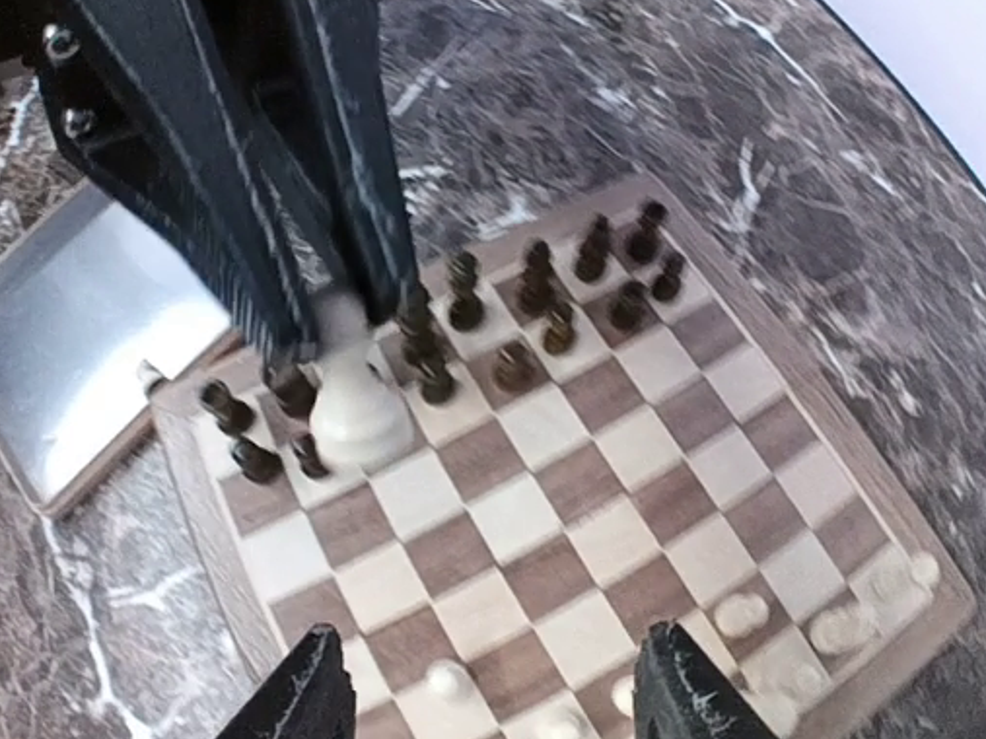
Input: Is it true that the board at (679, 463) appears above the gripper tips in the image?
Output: Yes.
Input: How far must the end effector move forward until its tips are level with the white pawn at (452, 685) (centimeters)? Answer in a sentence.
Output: The fingertips would draw even with the white pawn at (452, 685) after a forward move of 8.4 cm.
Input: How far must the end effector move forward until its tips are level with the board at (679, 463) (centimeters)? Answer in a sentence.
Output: The fingertips would draw even with the board at (679, 463) after a forward move of 15.9 cm.
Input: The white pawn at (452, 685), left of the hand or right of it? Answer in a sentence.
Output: Horizontally, the white pawn at (452, 685) is offset from the gripper to the left.
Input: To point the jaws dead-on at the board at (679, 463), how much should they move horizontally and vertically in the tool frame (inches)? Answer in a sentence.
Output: The in-plane displacement from the gripper axis to the board at (679, 463) amounts to 3.1 in right and 3.4 in down.
